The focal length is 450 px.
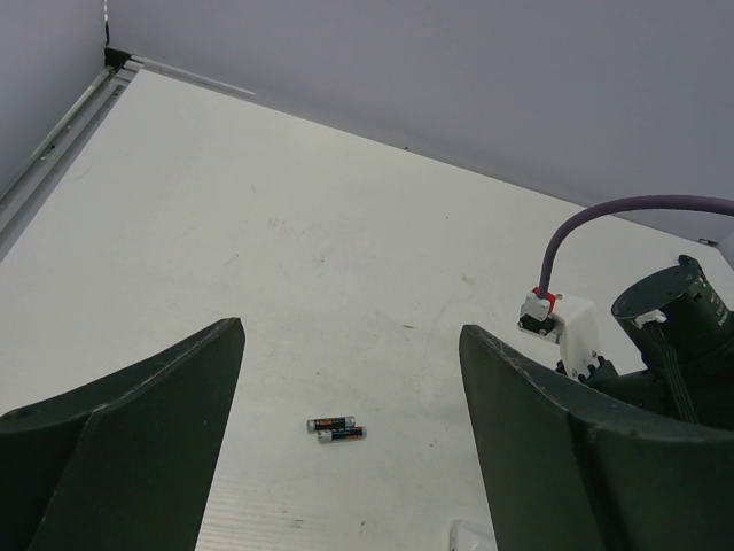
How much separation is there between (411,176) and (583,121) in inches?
11.98

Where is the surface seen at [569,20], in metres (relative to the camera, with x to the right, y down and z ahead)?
(0.282, -0.358, 0.613)

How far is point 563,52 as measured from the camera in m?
0.65

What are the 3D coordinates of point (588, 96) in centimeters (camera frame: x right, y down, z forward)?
(35.0, -28.7, 69.8)

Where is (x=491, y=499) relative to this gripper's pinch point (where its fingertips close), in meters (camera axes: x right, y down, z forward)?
(0.037, 0.038, -0.036)

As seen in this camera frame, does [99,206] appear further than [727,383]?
Yes

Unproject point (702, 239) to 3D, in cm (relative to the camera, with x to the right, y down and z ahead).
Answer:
(69.8, -8.5, 92.0)

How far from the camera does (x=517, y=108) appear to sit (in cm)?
71.6

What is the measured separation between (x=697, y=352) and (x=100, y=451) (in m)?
0.31

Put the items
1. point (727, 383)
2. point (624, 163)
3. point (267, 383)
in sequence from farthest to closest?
point (624, 163) > point (267, 383) > point (727, 383)

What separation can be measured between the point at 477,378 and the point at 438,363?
36.7 cm

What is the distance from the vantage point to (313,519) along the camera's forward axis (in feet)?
1.14

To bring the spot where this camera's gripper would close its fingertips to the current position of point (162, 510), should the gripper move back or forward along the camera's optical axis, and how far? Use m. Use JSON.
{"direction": "back", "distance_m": 0.055}

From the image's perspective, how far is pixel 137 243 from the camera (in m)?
0.45

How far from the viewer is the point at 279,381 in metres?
0.41

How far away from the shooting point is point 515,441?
9.4 cm

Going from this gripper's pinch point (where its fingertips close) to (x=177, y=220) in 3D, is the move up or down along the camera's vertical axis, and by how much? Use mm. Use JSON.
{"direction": "up", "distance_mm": 82}

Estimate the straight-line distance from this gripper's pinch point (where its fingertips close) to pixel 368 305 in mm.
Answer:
354

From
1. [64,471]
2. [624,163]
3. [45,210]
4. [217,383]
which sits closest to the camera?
[64,471]

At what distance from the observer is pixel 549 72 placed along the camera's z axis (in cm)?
66.9

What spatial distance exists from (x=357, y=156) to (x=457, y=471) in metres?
0.46

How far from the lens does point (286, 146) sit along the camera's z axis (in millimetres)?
634

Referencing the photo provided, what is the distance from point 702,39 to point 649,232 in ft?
1.09

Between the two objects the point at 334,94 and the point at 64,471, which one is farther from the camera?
the point at 334,94

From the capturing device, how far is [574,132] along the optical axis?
29.35 inches

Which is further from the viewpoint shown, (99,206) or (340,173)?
(340,173)

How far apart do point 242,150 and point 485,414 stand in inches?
21.97
